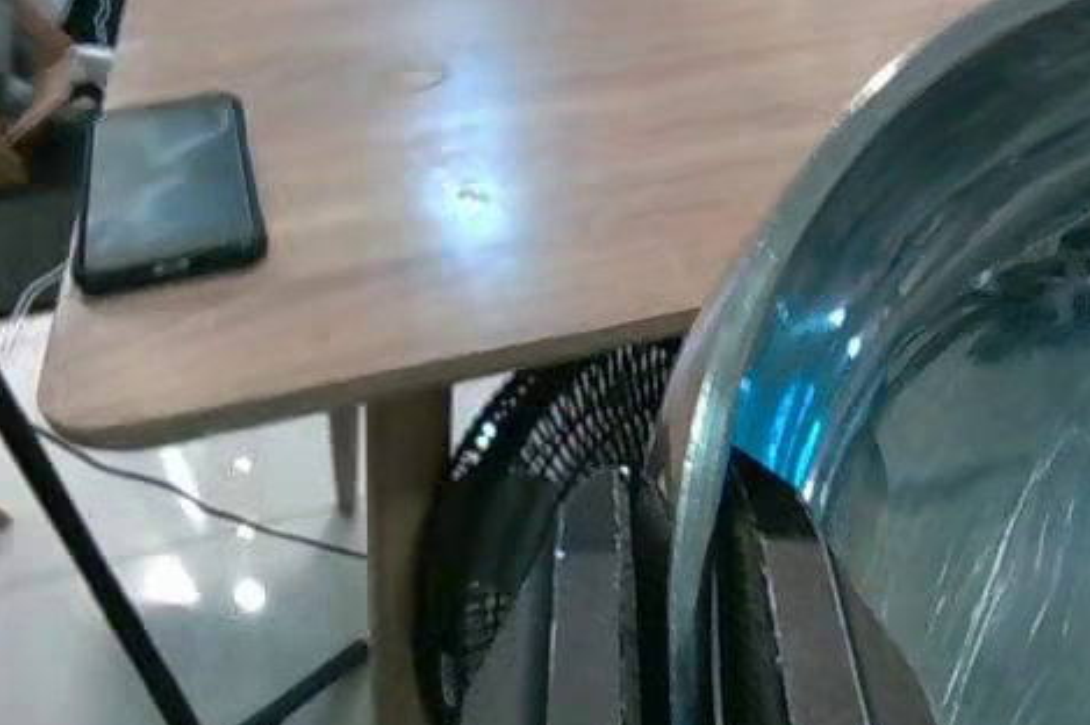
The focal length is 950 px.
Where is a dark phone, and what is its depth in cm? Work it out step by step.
Pixel: (173, 191)
Edges: (82, 207), (251, 176)
Apparent size = sqrt((251 - 82)**2 + (207 - 176)**2) = 172 px
Real size ~ 6.7 cm
Depth = focal length * real size / apparent size = 950 * 6.7 / 172 = 37.0 cm
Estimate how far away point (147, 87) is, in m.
0.515
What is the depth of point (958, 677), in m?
0.119
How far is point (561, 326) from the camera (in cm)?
33.4
